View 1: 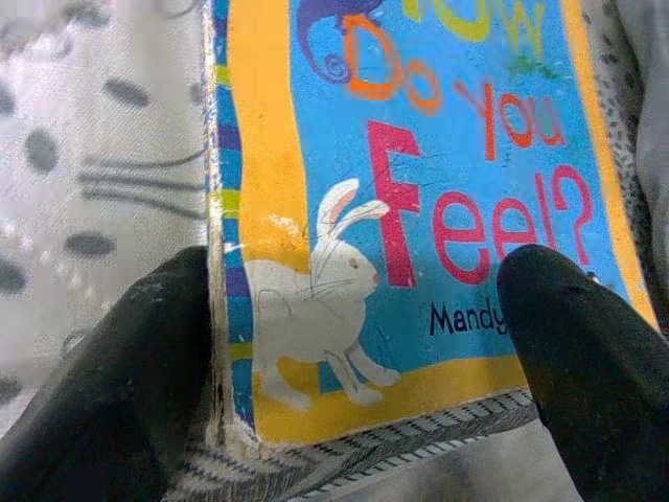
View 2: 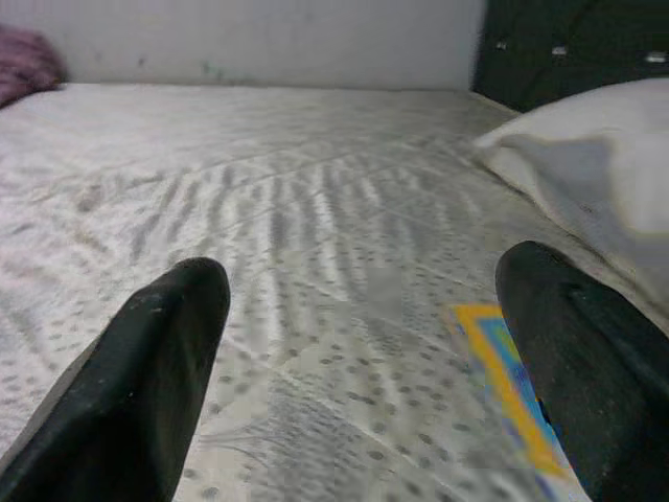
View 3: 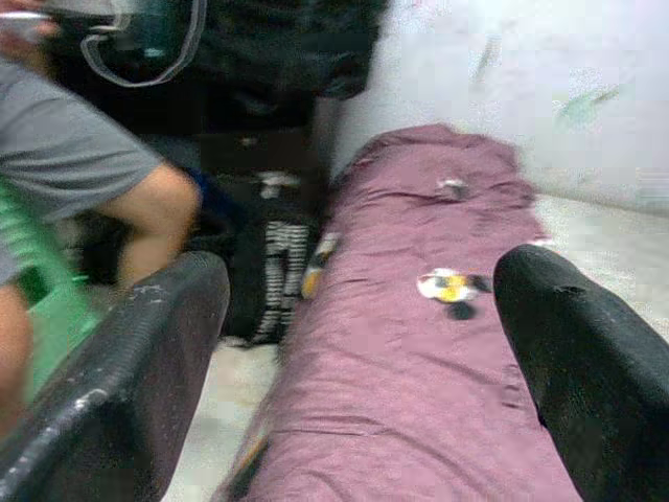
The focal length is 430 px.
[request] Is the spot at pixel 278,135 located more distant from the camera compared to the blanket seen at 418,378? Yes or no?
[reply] yes
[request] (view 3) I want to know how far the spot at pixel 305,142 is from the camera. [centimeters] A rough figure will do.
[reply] Estimated at 103 cm.
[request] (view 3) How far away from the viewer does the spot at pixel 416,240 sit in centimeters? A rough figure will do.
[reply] Maybe 89 cm.
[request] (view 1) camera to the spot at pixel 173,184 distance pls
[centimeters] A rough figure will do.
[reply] Close to 9 cm.
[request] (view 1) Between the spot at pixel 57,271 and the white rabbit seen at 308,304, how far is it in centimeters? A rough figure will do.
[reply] roughly 5 cm
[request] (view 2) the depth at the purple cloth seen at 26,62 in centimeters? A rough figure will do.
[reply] 109 cm.
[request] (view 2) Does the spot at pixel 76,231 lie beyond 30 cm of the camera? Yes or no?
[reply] yes
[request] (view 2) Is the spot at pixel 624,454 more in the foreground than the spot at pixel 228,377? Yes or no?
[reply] yes
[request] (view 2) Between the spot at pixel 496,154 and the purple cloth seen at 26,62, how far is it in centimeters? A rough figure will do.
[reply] Just about 118 cm.
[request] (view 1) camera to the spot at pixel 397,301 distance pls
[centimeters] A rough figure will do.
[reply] I'd estimate 10 cm.
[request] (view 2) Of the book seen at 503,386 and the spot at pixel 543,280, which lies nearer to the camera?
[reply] That would be the spot at pixel 543,280.
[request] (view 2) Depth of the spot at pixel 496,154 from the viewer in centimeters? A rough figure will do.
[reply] I'd estimate 65 cm.
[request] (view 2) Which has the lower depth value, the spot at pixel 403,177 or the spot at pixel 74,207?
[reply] The spot at pixel 74,207 is closer to the camera.
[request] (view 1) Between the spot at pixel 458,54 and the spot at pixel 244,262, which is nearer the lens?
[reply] The spot at pixel 244,262 is the nearer one.
